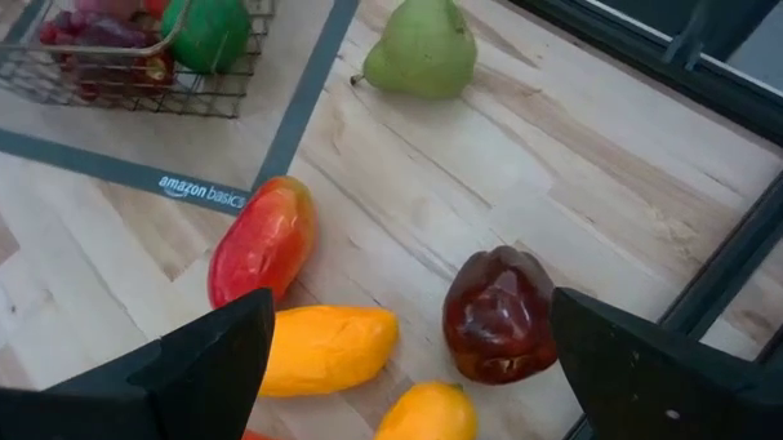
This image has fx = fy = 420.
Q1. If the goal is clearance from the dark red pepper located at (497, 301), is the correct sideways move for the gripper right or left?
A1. Left.

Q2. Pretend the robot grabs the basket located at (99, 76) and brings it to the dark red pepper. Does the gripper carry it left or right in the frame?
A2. Right.

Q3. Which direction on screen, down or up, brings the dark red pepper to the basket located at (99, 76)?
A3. Up.

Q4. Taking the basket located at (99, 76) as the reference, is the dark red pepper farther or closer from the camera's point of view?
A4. Closer.

